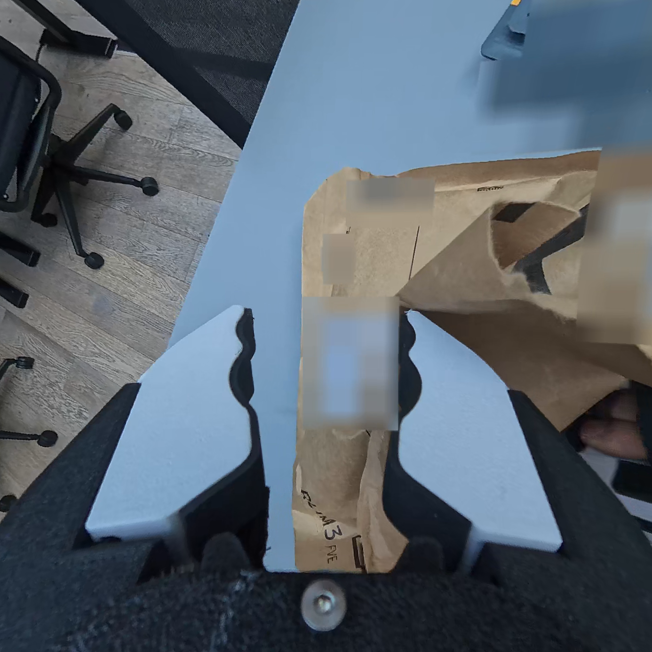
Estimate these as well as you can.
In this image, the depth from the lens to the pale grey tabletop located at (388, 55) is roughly 0.399 m.
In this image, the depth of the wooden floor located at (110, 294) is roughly 1.632 m.
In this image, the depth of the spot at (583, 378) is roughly 0.122 m.
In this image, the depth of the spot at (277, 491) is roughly 0.375 m.
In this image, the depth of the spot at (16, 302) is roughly 1.837 m.
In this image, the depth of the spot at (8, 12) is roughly 2.271 m.
